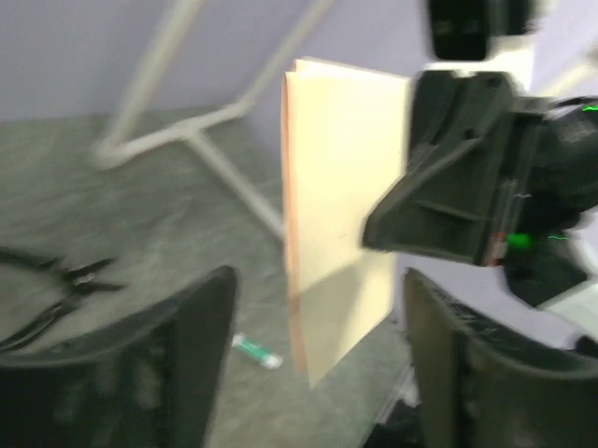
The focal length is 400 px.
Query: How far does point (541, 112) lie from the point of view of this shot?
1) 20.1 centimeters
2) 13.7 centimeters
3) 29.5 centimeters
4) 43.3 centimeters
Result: 1
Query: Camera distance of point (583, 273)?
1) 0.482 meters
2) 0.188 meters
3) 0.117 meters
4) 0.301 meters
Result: 4
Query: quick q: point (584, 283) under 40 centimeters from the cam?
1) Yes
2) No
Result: 1
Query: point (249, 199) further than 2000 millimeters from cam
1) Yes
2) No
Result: 2
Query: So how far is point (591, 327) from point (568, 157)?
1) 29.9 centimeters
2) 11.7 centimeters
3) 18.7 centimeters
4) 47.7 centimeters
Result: 3
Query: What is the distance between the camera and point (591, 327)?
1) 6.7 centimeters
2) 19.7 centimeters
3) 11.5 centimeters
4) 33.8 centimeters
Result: 4
